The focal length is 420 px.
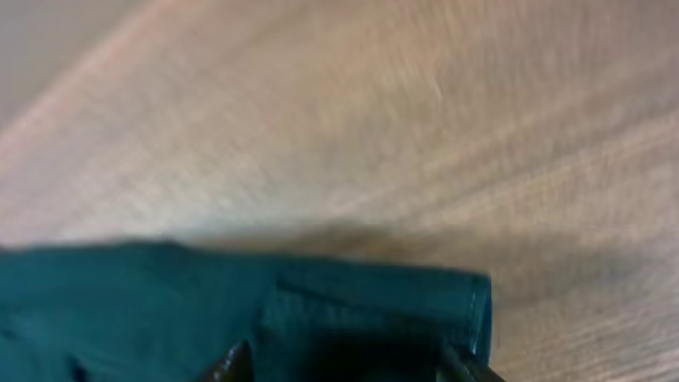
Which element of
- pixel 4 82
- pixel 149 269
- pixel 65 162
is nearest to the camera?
pixel 149 269

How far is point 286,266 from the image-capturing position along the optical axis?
0.183m

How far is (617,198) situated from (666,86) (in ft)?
0.130

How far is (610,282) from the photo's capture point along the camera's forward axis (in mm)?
123

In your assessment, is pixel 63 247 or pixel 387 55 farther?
pixel 63 247

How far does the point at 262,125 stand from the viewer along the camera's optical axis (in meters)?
0.216

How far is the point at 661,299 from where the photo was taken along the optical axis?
11.6 centimetres

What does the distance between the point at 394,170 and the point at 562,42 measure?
0.253 feet

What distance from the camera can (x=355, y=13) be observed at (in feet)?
0.679

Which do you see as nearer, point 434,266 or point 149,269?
point 434,266

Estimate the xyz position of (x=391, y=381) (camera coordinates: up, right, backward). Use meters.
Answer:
(-0.068, 0.019, -0.148)

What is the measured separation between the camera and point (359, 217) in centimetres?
17.3

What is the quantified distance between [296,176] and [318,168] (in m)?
0.012

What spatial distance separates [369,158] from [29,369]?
0.247 m

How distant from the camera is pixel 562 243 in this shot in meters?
0.133

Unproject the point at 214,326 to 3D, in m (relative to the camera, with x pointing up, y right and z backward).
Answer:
(-0.063, -0.058, -0.195)

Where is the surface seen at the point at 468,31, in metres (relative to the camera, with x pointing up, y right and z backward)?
(0.065, 0.053, -0.173)

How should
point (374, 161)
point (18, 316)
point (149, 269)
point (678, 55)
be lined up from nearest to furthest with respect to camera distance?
point (678, 55) < point (374, 161) < point (149, 269) < point (18, 316)

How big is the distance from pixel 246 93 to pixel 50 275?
172 millimetres

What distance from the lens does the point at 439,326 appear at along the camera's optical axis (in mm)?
144

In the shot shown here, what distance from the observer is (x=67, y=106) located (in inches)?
12.83

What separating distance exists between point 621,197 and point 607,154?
0.049 feet

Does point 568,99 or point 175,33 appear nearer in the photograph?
point 568,99
